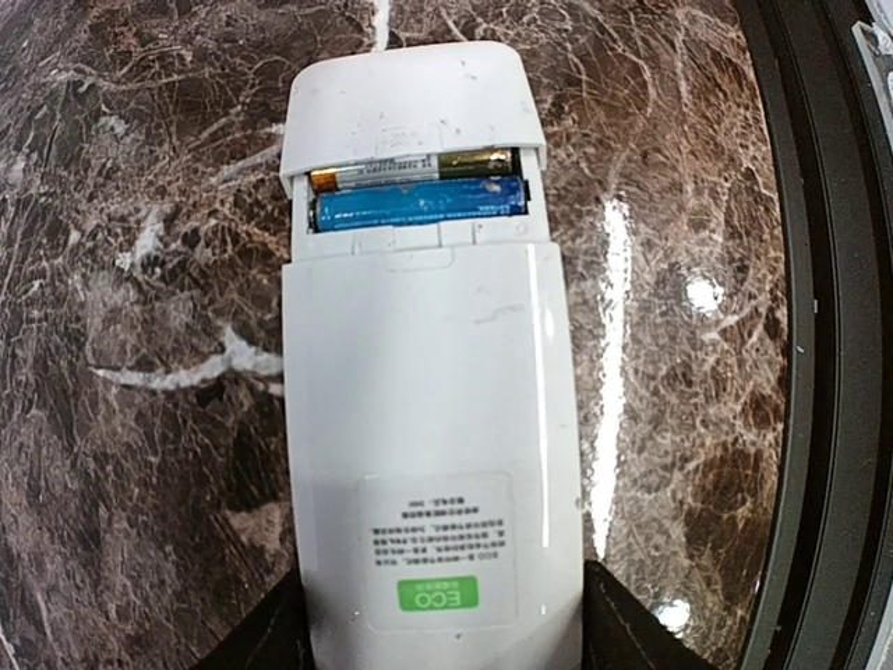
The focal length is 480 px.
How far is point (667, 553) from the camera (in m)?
0.09
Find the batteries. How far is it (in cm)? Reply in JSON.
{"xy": [419, 204], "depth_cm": 9.2}
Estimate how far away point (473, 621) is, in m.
0.08
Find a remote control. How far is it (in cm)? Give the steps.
Location: (426, 405)
Opposite edges: (285, 369), (571, 352)
Size in the image = √((571 − 285)² + (369 − 352)²) = 287 px
Physical size ≈ 5.3 cm
Distance = focal length × physical size / size in the image = 480 × 5.3 / 287 = 8.9 cm
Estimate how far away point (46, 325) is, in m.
0.11
